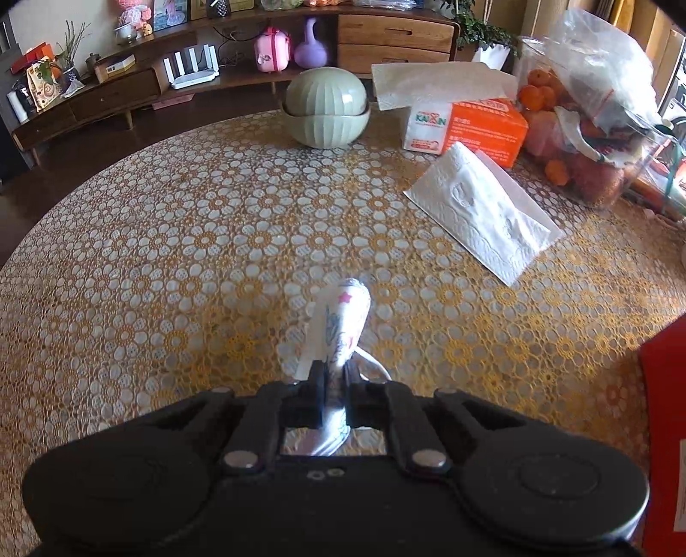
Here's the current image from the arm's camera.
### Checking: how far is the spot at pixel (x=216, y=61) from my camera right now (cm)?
Approximately 111.0 cm.

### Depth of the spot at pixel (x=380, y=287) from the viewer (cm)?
Approximately 21.9 cm.

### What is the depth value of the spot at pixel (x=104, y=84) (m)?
Approximately 0.920 m.

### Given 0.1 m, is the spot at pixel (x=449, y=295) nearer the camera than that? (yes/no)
No.

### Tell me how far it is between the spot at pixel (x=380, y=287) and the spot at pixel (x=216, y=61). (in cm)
Approximately 150.4 cm.

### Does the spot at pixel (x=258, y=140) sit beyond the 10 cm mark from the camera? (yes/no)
Yes.

